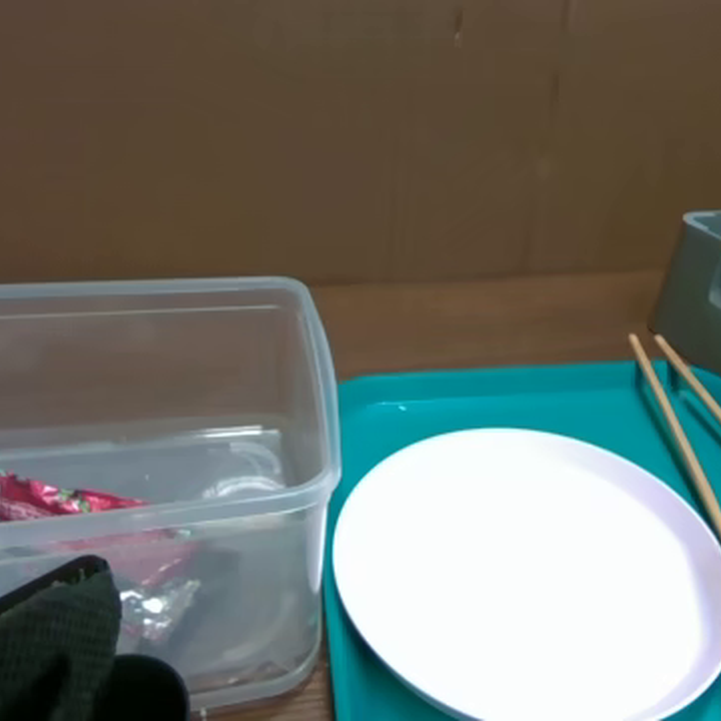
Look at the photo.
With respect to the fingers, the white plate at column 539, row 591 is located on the right.
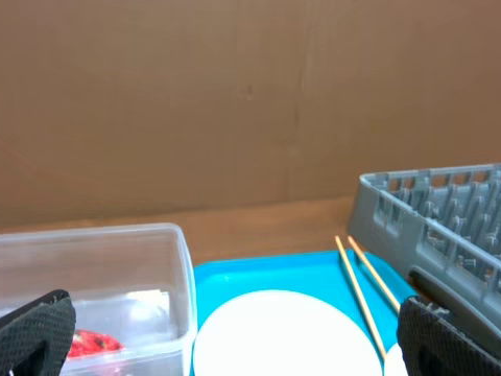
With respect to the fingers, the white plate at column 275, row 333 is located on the right.
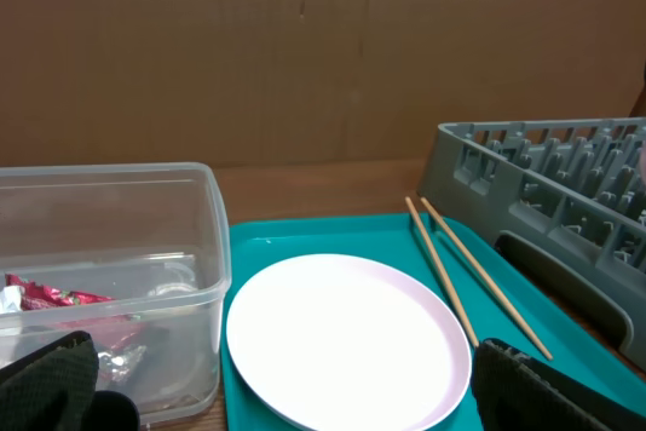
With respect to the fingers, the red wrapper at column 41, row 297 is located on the left.
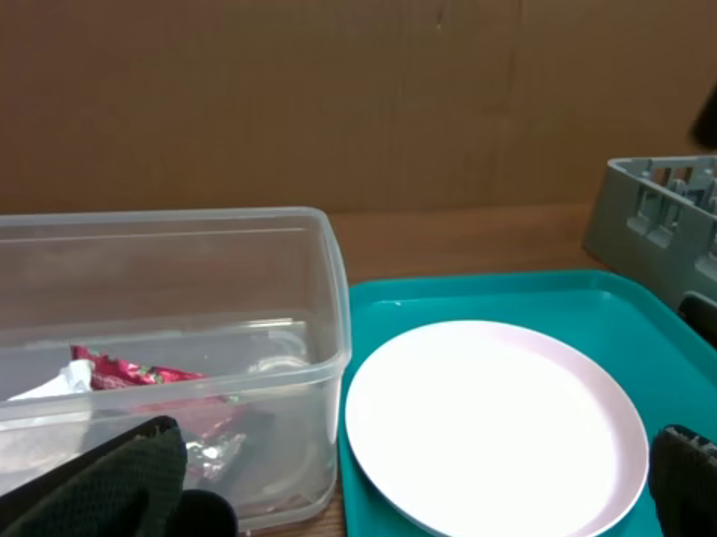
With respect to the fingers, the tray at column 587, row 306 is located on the right.
